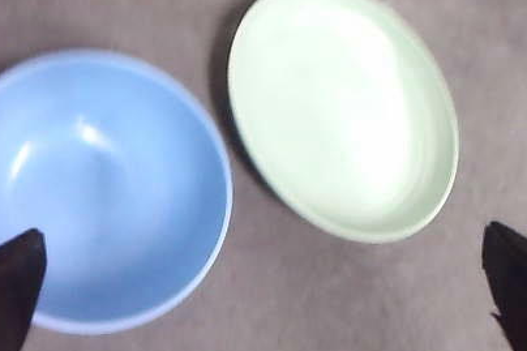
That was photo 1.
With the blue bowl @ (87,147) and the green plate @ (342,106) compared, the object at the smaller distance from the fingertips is the blue bowl.
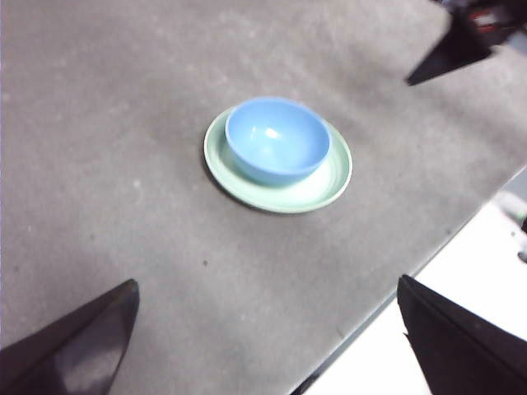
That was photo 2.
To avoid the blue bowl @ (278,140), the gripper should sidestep left.
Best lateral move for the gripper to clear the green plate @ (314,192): left.
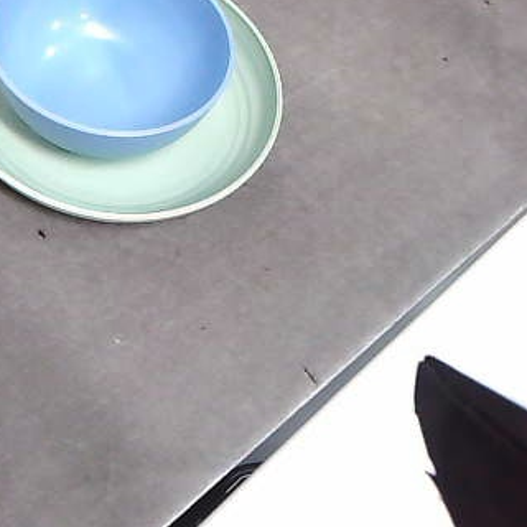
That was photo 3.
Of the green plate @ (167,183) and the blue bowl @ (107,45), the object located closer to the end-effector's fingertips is the green plate.
